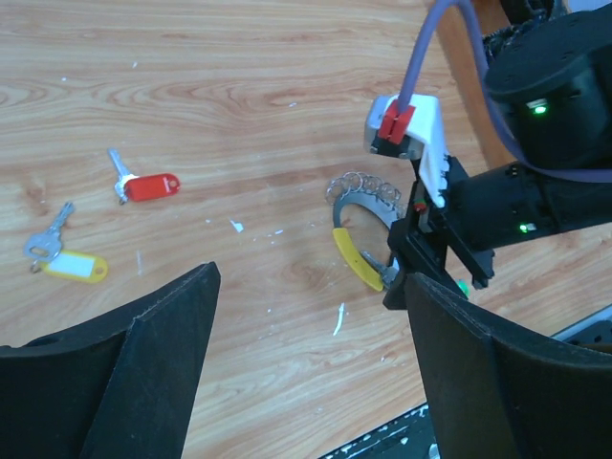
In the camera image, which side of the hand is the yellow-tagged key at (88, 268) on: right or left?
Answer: left
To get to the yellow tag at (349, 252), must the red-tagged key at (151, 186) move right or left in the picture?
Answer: right
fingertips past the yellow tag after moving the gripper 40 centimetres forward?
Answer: yes
